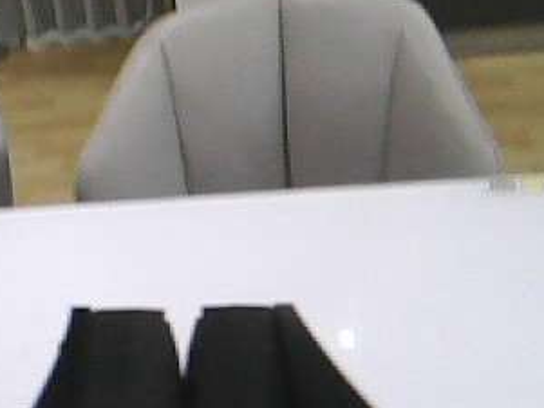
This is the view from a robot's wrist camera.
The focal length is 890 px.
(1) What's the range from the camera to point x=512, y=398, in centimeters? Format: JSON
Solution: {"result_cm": 65.0}
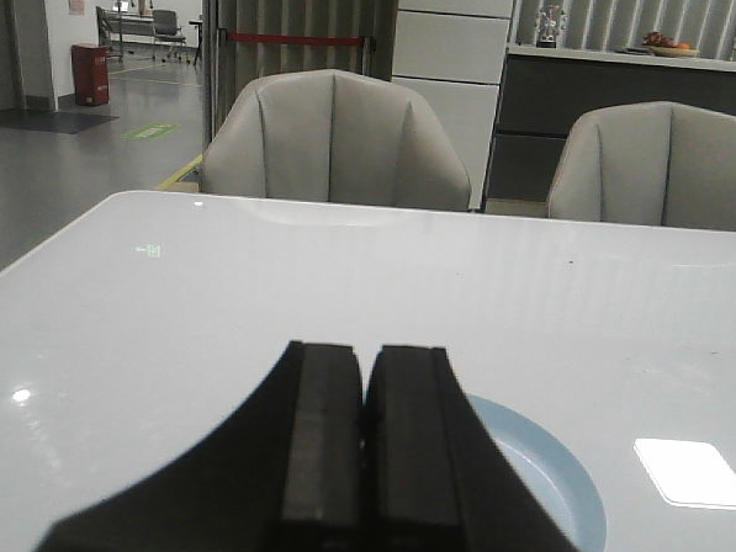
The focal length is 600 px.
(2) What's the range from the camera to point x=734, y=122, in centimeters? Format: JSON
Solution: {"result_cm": 105.6}
